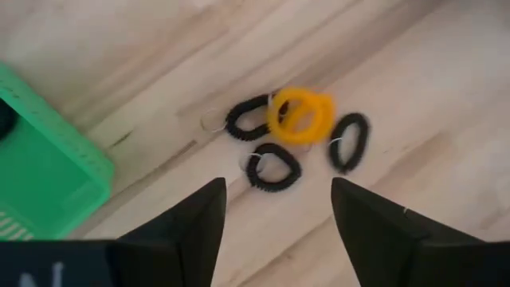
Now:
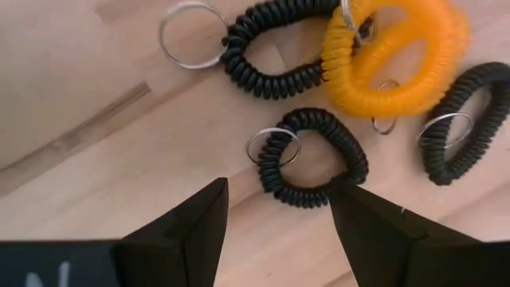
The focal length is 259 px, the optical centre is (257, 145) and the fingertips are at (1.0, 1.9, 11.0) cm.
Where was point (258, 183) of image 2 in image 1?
[248, 182]
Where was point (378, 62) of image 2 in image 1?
[293, 121]
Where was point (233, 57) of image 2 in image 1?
[230, 125]
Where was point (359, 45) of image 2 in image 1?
[282, 117]
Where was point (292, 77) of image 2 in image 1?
[256, 131]
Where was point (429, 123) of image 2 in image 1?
[328, 144]
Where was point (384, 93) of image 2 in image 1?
[299, 133]
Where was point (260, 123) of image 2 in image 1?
[245, 152]
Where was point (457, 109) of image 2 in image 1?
[340, 136]
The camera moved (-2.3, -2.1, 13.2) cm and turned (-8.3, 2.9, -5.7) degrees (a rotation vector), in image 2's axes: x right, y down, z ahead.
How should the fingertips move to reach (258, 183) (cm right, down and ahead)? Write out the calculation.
Match in image 1: (248, 182)
Lens distortion: small
Corrected for the turn = (248, 182) rotated by (8.3, -2.9, 5.7) degrees = (233, 143)
Shift in y = 143 - 183 = -40 px
Pixels from centre = 143 - 145 = -2 px
Depth = (focal length * move down - pixels from centre * move ahead) / shift = (259 * (-2.1) - (-2) * 13.2) / (-40) = (-543.9 - (-26.4)) / (-40) = -517.5 / (-40) = 12.9 cm
Right of the camera = (x - centre x) * depth / focal length = (258 - 257) * 12.9 / 259 = 0.0 cm
Down from the camera = (y - centre y) * depth / focal length = (183 - 145) * 12.9 / 259 = 1.9 cm
From the fingertips = (right, down, depth) - fingertips = (0.0, 1.9, 12.9) - (1.0, 1.9, 11.0) = (-1.0, 0.0, 1.9) cm
Between the fingers? no
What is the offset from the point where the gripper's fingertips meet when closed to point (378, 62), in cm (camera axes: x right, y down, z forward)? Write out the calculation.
Match in image 1: (293, 121)
Lens distortion: small
Corrected for the turn = (293, 121) rotated by (8.3, -2.9, 5.7) degrees = (285, 86)
Shift in x = 285 - 378 = -93 px
Pixels from centre = 285 - 257 = 28 px
Depth = (focal length * move right - pixels from centre * move ahead) / shift = (259 * (-2.3) - 28 * 13.2) / (-93) = (-595.7 - 369.6) / (-93) = -965.3 / (-93) = 10.4 cm
Right of the camera = (x - centre x) * depth / focal length = (378 - 257) * 10.4 / 259 = 4.9 cm
Down from the camera = (y - centre y) * depth / focal length = (62 - 145) * 10.4 / 259 = -3.3 cm
From the fingertips = (right, down, depth) - fingertips = (4.9, -3.3, 10.4) - (1.0, 1.9, 11.0) = (3.9, -5.2, -0.6) cm
Between the fingers? no
